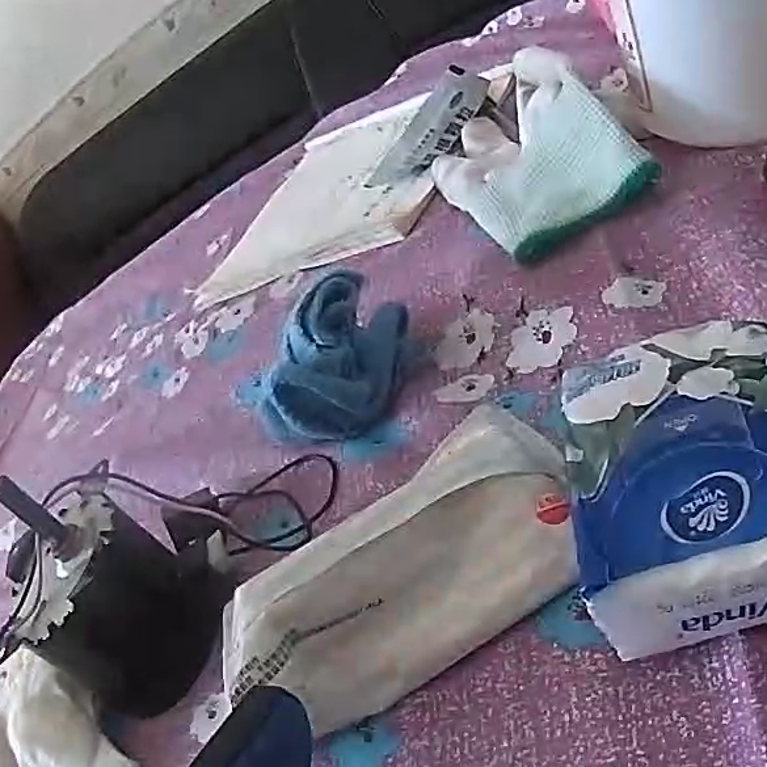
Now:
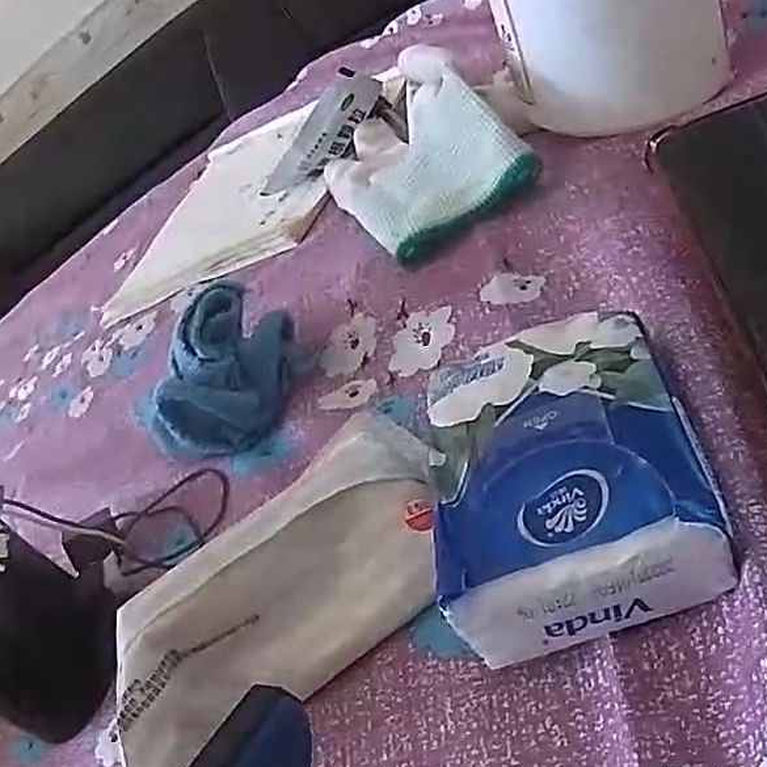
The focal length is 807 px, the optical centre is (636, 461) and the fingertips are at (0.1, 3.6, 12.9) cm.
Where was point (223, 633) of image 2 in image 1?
[344, 616]
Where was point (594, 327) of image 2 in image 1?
[727, 335]
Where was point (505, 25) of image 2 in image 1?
[626, 33]
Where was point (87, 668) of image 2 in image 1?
[181, 645]
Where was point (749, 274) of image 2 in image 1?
out of view
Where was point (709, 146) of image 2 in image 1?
out of view
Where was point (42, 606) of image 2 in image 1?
[138, 581]
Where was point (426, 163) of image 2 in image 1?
[544, 164]
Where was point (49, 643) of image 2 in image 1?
[140, 618]
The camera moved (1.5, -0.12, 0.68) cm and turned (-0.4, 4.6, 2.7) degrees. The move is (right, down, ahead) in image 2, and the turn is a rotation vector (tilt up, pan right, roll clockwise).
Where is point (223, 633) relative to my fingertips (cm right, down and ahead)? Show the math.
In image 1: (344, 616)
Lens distortion: too large to triangulate
Estimated depth ≈ 16.7 cm
Right of the camera ≈ -9.6 cm
Down from the camera ≈ 4.0 cm
From the fingertips = (right, down, depth) − fingertips = (-9.6, 4.0, 16.7) − (0.1, 3.6, 12.9) = (-9.7, 0.4, 3.8) cm
Would closing now pinch that exact spot? no
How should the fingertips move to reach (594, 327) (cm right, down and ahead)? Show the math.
In image 1: (727, 335)
Lens distortion: small
With the camera's turn undone = (727, 335) rotated by (0.4, -4.6, -2.7) degrees = (656, 327)
Disparity in x = 656 − 594 = 62 px
Pixels from centre = 656 − 636 = 20 px
Depth = (focal length × move right − pixels from centre × move ahead) / disparity = (807 × 1.5 − 20 × 0.68) / 62 = (1210.5 − 13.6) / 62 = 1196.9 / 62 = 19.3 cm
Right of the camera = (x − centre x) × depth / focal length = (594 − 636) × 19.3 / 807 = -1.0 cm
Down from the camera = (y − centre y) × depth / focal length = (327 − 461) × 19.3 / 807 = -3.2 cm
From the fingertips = (right, down, depth) − fingertips = (-1.0, -3.2, 19.3) − (0.1, 3.6, 12.9) = (-1.1, -6.8, 6.4) cm
Would closing now pinch that exact spot? no
